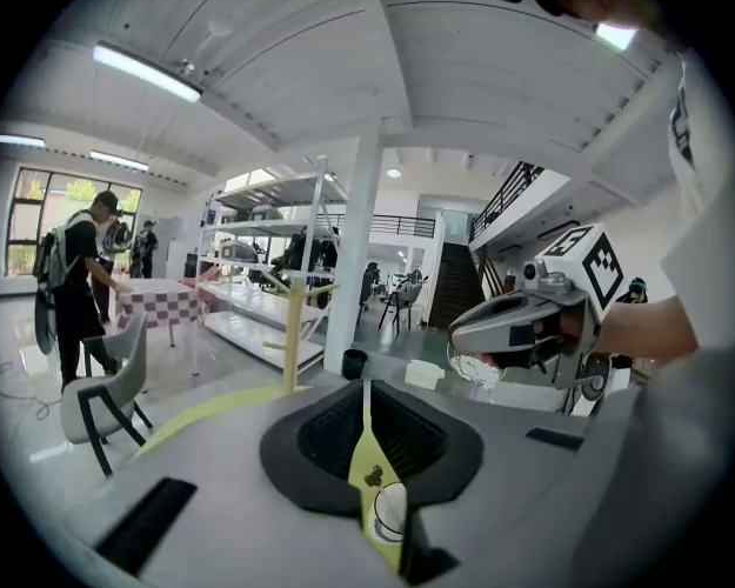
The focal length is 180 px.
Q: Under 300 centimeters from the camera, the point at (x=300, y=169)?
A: no
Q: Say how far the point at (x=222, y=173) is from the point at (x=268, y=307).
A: 3.336 meters
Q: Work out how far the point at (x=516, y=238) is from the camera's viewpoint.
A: 4.048 meters
